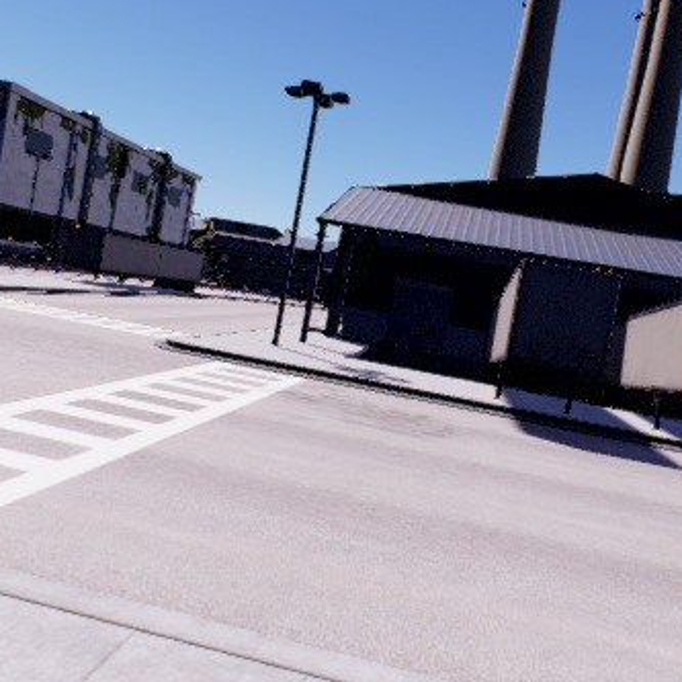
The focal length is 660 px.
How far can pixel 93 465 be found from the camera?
8.96 m

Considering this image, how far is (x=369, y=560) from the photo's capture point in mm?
7307

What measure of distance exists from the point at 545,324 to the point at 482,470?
6.47 meters

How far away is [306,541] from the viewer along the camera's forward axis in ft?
24.7

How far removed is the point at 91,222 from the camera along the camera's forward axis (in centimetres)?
7702

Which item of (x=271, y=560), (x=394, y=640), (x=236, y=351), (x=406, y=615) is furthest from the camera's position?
(x=236, y=351)

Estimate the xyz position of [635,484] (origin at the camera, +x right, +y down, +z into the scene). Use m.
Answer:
(6.10, 2.95, 13.24)

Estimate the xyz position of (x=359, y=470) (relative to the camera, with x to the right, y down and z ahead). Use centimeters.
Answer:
(34, 213, 1090)

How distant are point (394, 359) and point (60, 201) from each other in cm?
5150

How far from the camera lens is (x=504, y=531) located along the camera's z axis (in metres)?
9.00

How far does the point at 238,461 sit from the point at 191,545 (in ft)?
10.8

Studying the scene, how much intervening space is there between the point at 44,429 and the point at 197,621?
637cm

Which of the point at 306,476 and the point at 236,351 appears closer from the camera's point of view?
the point at 306,476

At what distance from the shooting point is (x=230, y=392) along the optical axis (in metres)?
15.9

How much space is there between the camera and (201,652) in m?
4.64

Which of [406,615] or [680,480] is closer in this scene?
[406,615]

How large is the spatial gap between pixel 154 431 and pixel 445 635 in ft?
22.2

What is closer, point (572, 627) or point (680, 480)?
point (572, 627)

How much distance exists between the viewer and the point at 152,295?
4669 centimetres

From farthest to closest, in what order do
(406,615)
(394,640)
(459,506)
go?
1. (459,506)
2. (406,615)
3. (394,640)

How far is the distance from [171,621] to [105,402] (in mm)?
8447

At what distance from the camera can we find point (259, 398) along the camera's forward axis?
51.5ft

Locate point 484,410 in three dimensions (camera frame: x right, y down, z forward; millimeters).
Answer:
(4322, 2068, 19370)
